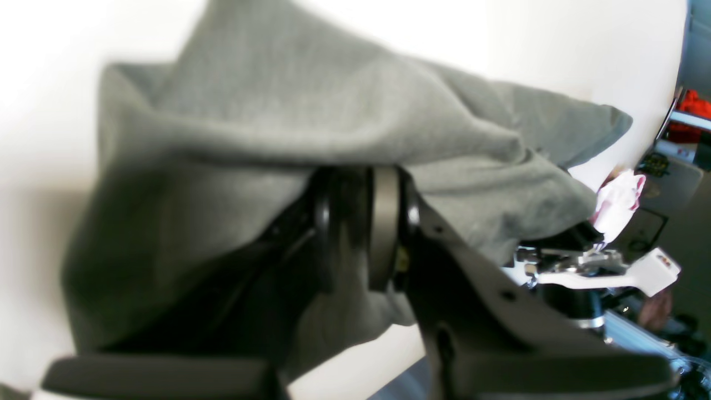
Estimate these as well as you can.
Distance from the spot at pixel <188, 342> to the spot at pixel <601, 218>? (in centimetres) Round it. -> 97 cm
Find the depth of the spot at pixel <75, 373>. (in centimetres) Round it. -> 4 cm
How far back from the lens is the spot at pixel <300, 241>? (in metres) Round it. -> 0.09 m
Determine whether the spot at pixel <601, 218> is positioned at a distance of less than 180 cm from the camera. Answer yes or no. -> yes
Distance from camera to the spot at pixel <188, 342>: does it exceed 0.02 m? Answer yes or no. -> yes
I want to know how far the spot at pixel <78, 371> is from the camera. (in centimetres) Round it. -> 4 cm
